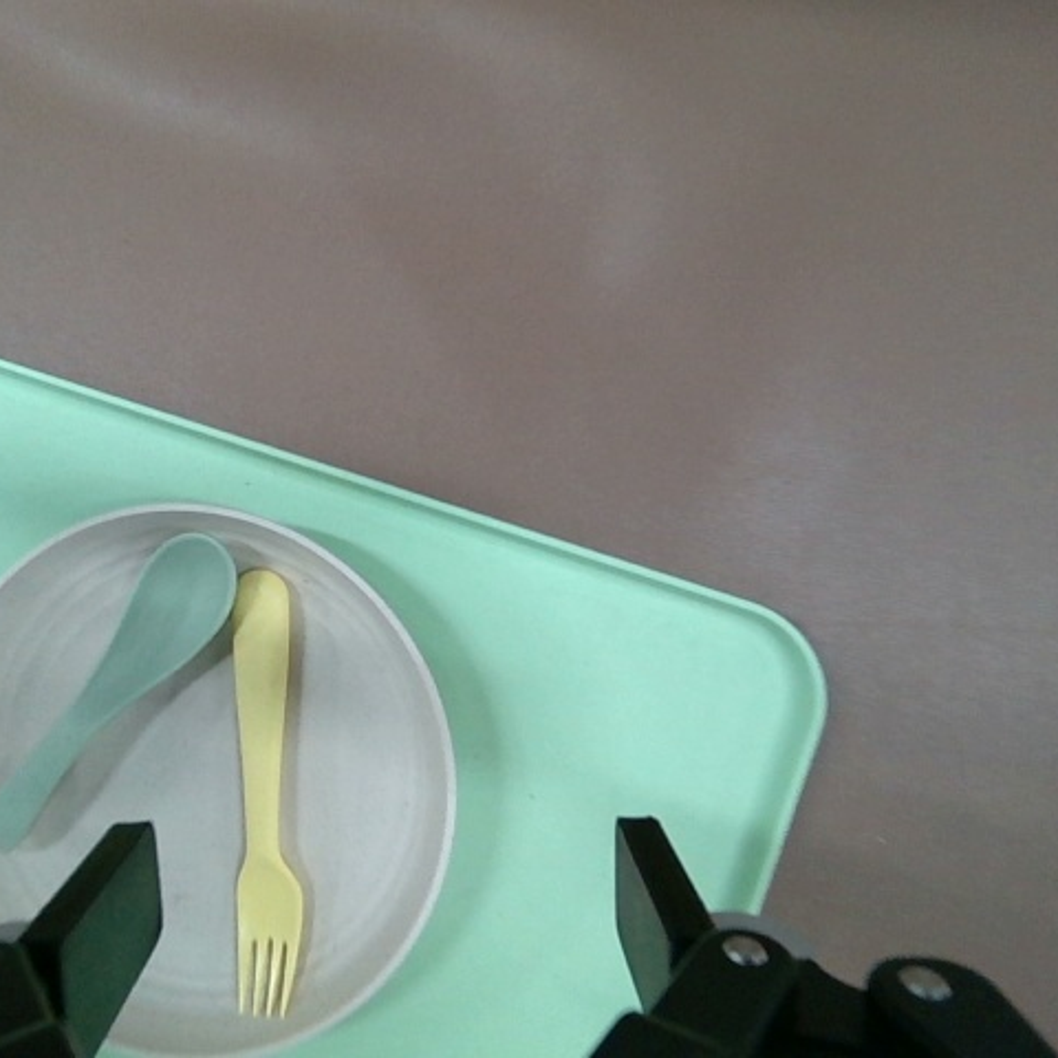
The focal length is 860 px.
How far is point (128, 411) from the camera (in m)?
0.33
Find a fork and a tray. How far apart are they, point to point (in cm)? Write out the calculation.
Fork: at (270, 891), depth ≈ 31.7 cm
Tray: at (611, 688), depth ≈ 31.3 cm
Offset across the image ≈ 14.8 cm
Depth offset = 31.7 - 31.3 = 0.4 cm
Straight-line distance = sqrt(offset across the image^2 + depth offset^2) = sqrt(14.8^2 + 0.4^2) = 14.8 cm
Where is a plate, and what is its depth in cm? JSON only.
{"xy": [366, 799], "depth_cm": 32.1}
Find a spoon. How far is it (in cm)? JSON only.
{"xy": [181, 600], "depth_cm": 31.6}
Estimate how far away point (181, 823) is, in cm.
32.9
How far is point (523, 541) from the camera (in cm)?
31.8
